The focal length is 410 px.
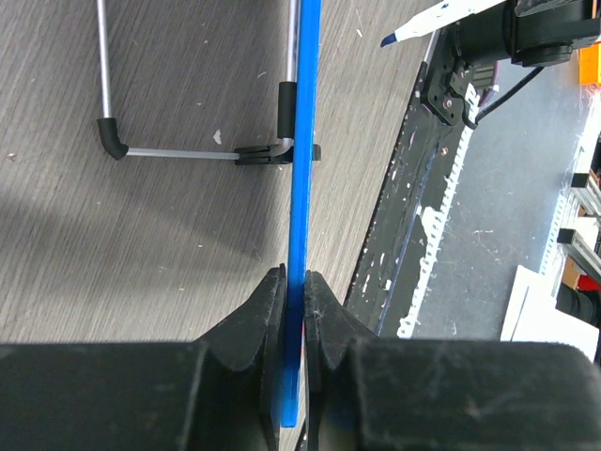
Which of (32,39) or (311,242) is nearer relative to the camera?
(32,39)

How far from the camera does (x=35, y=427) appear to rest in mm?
30

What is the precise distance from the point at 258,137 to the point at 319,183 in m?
0.077

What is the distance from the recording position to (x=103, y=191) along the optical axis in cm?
26.0

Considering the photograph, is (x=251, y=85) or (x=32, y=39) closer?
(x=32, y=39)

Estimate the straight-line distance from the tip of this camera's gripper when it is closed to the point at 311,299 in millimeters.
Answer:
40

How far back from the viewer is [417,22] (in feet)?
0.513

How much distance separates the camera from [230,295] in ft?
1.077

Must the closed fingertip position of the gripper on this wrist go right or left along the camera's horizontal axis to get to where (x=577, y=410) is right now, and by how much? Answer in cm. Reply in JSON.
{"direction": "right", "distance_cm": 2.5}

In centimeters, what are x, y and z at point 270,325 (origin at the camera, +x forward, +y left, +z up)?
(9.2, 0.7, -2.3)

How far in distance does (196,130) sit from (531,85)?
22.21 inches

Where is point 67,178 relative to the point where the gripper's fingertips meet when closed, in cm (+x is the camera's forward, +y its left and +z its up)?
(9.7, 13.9, 4.8)

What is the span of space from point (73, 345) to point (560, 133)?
86.1 centimetres

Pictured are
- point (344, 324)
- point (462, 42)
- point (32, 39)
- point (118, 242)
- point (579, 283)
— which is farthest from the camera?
point (579, 283)

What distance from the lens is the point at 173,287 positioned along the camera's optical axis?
0.973 feet

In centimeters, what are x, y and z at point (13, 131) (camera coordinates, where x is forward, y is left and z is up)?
(22.6, 16.2, 5.3)

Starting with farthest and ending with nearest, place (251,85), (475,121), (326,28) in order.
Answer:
1. (475,121)
2. (326,28)
3. (251,85)

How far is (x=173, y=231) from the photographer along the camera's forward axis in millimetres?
293

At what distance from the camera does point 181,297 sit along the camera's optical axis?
11.88 inches

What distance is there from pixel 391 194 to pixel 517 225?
1.074 ft

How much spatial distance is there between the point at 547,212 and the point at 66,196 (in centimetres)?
76.0

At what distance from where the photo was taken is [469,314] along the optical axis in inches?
22.85

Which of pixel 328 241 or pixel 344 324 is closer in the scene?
pixel 344 324

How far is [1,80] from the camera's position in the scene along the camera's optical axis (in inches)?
8.66

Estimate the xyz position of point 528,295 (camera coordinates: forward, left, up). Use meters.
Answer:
(0.684, -0.386, -0.119)

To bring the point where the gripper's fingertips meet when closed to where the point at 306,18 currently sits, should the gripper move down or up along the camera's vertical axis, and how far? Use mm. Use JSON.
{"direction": "up", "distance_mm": 79}

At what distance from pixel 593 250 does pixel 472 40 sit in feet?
2.113
